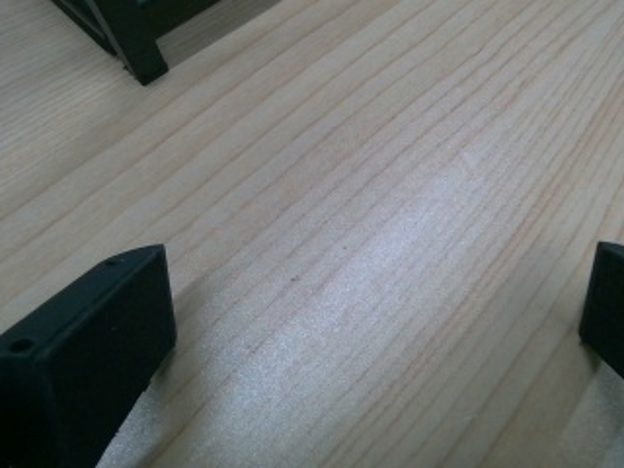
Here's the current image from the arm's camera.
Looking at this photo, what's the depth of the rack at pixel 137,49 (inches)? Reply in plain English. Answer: 7.2 in or so.
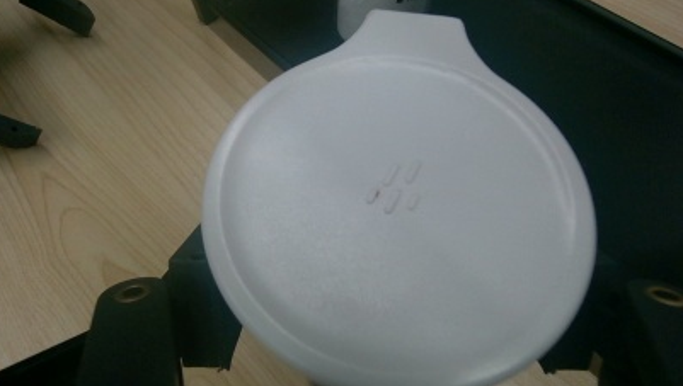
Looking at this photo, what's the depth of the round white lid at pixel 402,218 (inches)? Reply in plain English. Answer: 2.7 in or so.
